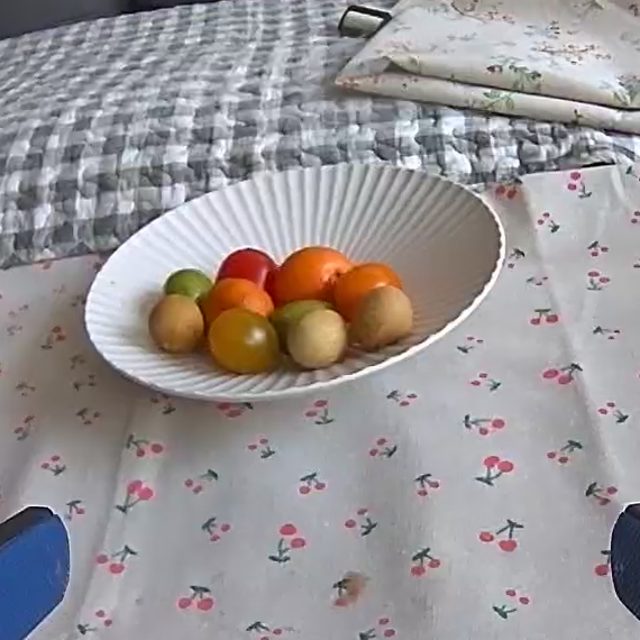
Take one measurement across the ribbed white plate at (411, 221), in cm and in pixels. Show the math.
True size ≈ 21.2 cm
Edge pixels: (94, 344), (495, 216)
Apparent size = √((495 − 94)² + (344 − 216)²) = 421 px
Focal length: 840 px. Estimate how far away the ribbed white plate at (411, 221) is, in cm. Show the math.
Distance from the camera = focal length × true size / apparent size = 840 × 21.2 / 421 = 42.3 cm
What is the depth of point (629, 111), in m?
0.517
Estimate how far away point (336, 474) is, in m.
0.348
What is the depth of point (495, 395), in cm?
37.5
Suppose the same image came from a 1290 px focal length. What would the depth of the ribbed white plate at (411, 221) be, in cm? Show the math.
Distance from the camera = focal length × true size / apparent size = 1290 × 21.2 / 421 = 65.0 cm
